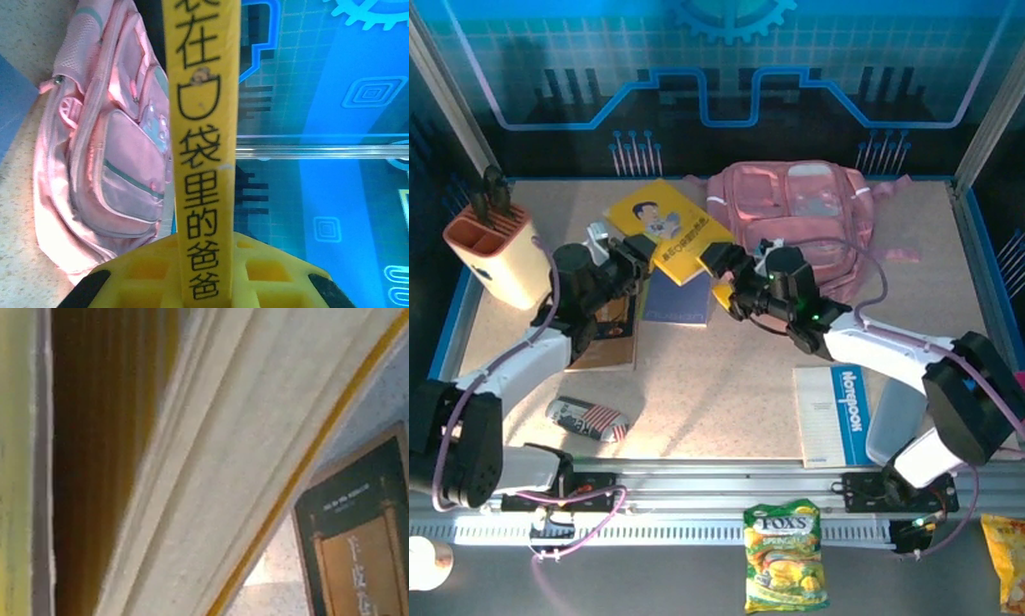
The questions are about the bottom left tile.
### Estimate how far from the lens the point at <275, 425> is.
a: 29 millimetres
b: 59 millimetres
c: 7 millimetres
d: 15 millimetres
b

### Can you see whether the point at <348, 506> or the point at <191, 526> is farther from the camera?
a: the point at <191, 526>
b: the point at <348, 506>
b

### Farther one, the point at <403, 449> or the point at <217, 372>?
a: the point at <217, 372>
b: the point at <403, 449>
b

### Is the point at <291, 589> or the point at <397, 585> the nearer one?
a: the point at <291, 589>
b: the point at <397, 585>
b

### Measure the straight-line distance from the point at <275, 425> to the point at <403, 449>.
a: 279 millimetres
b: 476 millimetres
c: 811 millimetres
d: 164 millimetres
a

### need distance the point at <397, 585> to the point at <348, 506>
a: 63 millimetres
b: 15 millimetres
c: 7 millimetres
d: 30 millimetres
a

